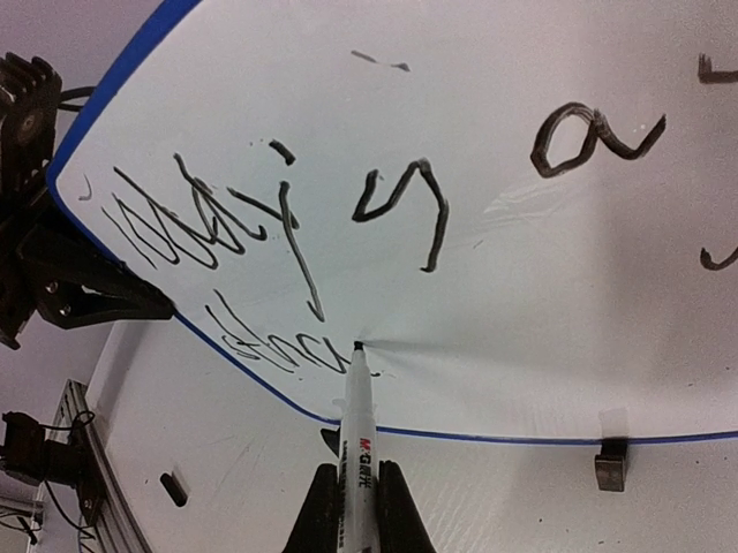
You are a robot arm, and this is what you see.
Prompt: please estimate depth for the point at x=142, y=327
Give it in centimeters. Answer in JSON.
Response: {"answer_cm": 52.1}

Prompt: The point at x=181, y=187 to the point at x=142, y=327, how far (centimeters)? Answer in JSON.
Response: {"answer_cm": 50.5}

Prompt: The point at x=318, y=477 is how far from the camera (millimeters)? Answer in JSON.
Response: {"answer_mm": 82}

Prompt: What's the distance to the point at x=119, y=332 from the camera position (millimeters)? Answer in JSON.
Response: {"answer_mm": 576}

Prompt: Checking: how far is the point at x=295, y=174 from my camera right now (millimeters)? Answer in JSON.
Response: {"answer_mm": 88}

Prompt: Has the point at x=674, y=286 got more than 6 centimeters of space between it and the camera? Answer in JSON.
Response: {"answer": true}

